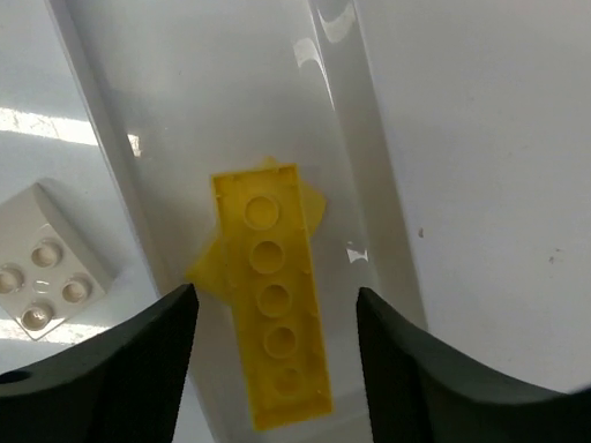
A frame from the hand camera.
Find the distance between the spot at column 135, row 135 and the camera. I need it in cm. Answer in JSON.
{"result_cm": 17.4}
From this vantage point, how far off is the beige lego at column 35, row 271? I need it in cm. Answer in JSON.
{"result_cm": 15.8}
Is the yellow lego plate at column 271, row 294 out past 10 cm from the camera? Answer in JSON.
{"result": true}
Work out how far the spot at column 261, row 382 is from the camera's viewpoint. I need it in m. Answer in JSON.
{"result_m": 0.166}
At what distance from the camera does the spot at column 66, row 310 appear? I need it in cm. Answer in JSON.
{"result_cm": 16.2}
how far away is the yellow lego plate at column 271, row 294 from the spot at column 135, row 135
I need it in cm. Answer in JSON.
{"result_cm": 8.1}
